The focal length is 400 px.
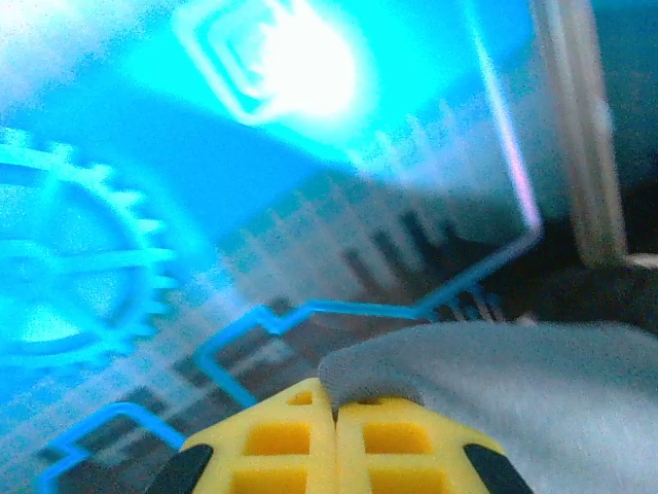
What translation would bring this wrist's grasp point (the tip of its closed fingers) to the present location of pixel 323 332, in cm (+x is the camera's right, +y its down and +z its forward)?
(-1.1, 7.7, 45.5)

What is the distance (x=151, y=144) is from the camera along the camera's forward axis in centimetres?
39.1

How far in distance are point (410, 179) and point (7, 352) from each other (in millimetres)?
501

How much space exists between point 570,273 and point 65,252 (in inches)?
22.19

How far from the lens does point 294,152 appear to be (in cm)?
43.0

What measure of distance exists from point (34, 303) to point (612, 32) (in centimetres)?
64.1

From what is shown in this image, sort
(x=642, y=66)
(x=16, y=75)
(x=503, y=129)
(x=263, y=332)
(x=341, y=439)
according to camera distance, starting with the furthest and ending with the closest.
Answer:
(x=263, y=332)
(x=503, y=129)
(x=642, y=66)
(x=16, y=75)
(x=341, y=439)

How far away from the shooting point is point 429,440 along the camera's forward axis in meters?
0.065

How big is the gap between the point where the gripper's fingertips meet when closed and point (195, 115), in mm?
365

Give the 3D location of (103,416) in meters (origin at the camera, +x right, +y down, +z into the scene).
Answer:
(-0.296, 0.215, 0.518)

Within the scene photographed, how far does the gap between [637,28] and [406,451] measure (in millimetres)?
445

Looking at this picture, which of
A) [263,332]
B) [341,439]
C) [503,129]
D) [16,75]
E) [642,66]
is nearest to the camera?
[341,439]

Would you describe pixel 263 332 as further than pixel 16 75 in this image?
Yes

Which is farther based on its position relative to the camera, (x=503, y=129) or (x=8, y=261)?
(x=503, y=129)

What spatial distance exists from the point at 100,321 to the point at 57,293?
0.054 metres

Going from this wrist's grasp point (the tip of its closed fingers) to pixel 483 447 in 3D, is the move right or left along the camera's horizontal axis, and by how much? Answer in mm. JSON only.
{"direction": "right", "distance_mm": 22}

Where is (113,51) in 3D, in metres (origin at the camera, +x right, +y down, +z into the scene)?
(-0.190, -0.175, 0.350)

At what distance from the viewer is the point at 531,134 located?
488 mm

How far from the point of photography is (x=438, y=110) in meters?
0.447

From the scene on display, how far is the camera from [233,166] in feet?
1.379

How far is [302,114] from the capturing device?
41.4cm

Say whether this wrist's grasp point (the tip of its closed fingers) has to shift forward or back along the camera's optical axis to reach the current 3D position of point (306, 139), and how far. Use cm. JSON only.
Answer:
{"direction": "forward", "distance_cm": 33.4}

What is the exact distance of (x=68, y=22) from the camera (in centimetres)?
33.2

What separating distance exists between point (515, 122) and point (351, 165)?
206mm

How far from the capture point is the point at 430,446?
0.064 meters

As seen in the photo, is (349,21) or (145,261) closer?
(349,21)

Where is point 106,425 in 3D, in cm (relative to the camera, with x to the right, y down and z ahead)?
(-29.6, 23.0, 52.6)
